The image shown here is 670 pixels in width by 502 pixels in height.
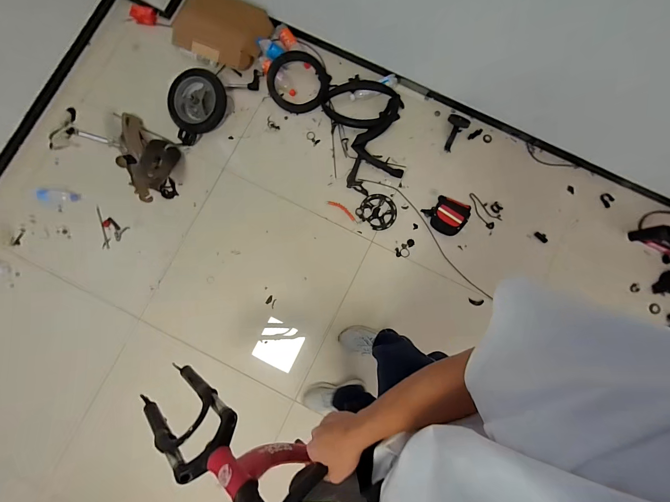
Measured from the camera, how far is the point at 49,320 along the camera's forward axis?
1.421m

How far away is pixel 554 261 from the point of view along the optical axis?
1.395 meters

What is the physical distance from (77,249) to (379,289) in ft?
4.682

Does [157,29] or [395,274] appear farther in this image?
[157,29]

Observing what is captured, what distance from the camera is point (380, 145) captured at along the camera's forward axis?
1.440 metres

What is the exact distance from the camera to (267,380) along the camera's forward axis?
129.4 cm

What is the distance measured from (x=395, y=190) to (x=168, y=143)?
1098mm

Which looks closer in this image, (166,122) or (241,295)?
(241,295)

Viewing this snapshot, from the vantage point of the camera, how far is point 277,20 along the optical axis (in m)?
1.434

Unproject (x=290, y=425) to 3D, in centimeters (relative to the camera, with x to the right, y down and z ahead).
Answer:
(-18.0, 71.2, 121.3)

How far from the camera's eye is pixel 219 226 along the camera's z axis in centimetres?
141.2

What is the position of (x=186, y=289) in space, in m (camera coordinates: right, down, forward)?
(-0.691, 0.182, 1.392)

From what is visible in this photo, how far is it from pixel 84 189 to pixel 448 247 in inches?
68.42

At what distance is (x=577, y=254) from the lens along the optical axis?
4.547ft

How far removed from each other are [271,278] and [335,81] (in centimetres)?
101.8

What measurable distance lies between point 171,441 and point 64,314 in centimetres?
119.5

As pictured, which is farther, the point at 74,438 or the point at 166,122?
the point at 166,122

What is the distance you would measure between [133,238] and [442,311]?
144.3cm

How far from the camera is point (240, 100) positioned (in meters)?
1.479

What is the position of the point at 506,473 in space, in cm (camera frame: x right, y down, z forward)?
(10.8, 14.0, 18.7)

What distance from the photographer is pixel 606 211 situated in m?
1.387
